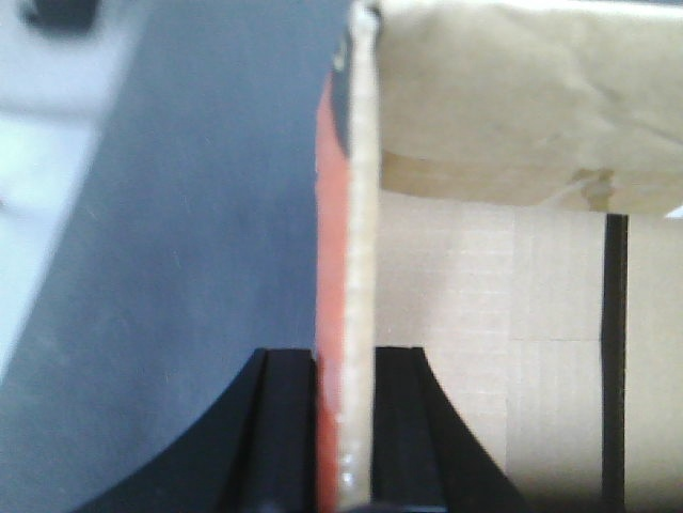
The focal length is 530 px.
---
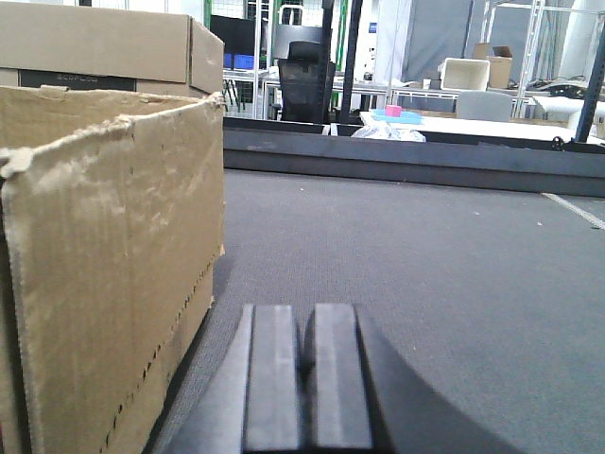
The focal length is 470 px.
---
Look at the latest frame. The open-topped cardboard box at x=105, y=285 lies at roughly 204 mm from the camera.
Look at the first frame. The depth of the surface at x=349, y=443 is 73 mm.
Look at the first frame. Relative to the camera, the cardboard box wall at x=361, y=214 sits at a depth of 84 mm.
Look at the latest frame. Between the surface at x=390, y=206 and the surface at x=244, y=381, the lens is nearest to the surface at x=244, y=381.
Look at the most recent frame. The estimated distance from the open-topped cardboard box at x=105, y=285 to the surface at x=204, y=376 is 196 mm.
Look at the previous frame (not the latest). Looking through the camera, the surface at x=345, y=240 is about 86 mm away.
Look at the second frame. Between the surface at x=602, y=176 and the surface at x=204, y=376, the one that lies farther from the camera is the surface at x=602, y=176.
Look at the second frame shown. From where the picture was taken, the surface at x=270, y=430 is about 72 mm away.
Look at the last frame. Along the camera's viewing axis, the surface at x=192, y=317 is 381 mm out.
